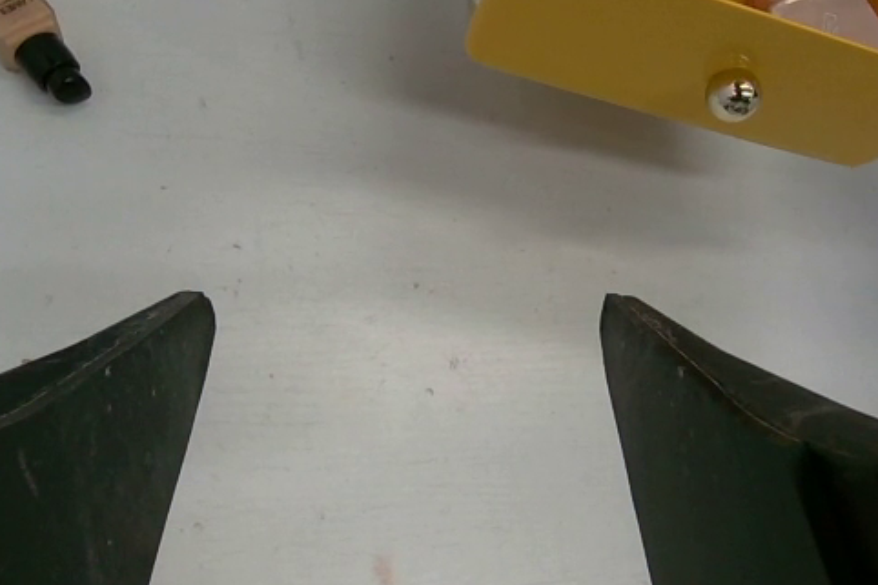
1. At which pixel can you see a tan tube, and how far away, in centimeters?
[2, 8], 33.6 centimetres
